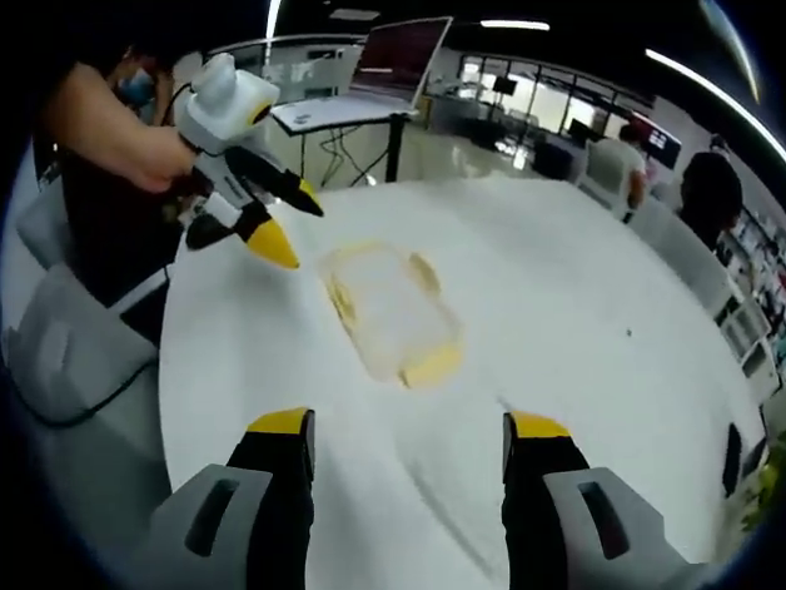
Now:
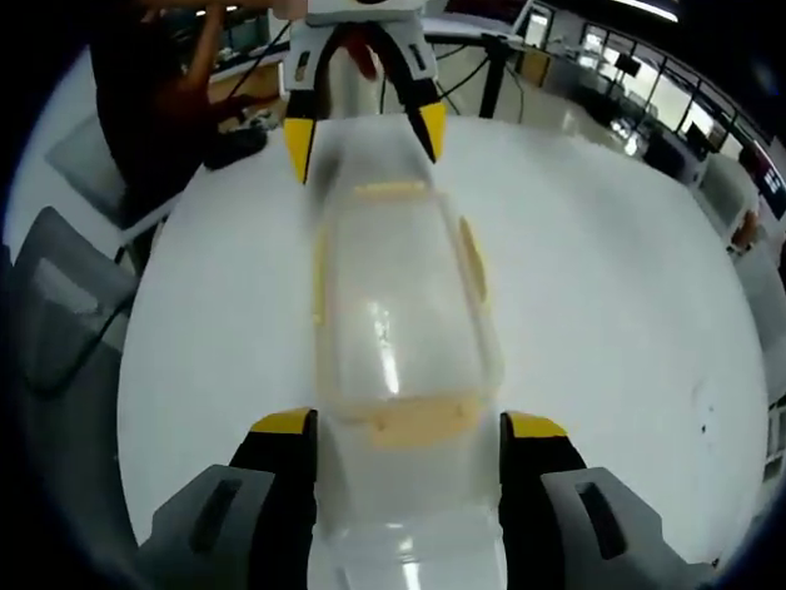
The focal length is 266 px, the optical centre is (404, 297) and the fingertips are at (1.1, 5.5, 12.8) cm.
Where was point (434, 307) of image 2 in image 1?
[410, 307]
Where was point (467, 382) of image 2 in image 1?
[443, 339]
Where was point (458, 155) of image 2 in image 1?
[383, 218]
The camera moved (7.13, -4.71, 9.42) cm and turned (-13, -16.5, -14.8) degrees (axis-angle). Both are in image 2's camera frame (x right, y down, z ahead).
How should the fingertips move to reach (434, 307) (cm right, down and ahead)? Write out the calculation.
Same point in image 1: (410, 307)
Lens distortion: small
Corrected for the turn = (410, 307) rotated by (13, 16.5, 14.8) degrees = (495, 257)
Disparity in x = 495 - 434 = 61 px
Pixels from centre = 495 - 404 = 91 px
Depth = (focal length * move right - pixels from centre * move ahead) / disparity = (266 * 7.13 - 91 * 9.42) / 61 = (1896.58 - 857.22) / 61 = 1039.36 / 61 = 17.0 cm
Right of the camera = (x - centre x) * depth / focal length = (434 - 404) * 17.0 / 266 = 1.9 cm
Down from the camera = (y - centre y) * depth / focal length = (307 - 297) * 17.0 / 266 = 0.6 cm
Offset = (right, down, depth) - fingertips = (1.9, 0.6, 17.0) - (1.1, 5.5, 12.8) = (0.8, -4.9, 4.2) cm
Would the fingertips close on that exact spot? no
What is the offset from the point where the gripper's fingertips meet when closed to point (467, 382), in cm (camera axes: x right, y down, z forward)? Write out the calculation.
Same point in image 1: (443, 339)
Lens distortion: small
Corrected for the turn = (443, 339) rotated by (13, 16.5, 14.8) degrees = (520, 299)
Disparity in y = 299 - 382 = -83 px
Pixels from centre = 299 - 297 = 2 px
Depth = (focal length * move down - pixels from centre * move ahead) / disparity = (266 * (-4.71) - 2 * 9.42) / (-83) = (-1252.86 - 18.84) / (-83) = -1271.7 / (-83) = 15.3 cm
Right of the camera: about 3.8 cm
Down from the camera: about 5.2 cm
Offset = (right, down, depth) - fingertips = (3.8, 5.2, 15.3) - (1.1, 5.5, 12.8) = (2.7, -0.3, 2.5) cm
Would the fingertips close on that exact spot? no
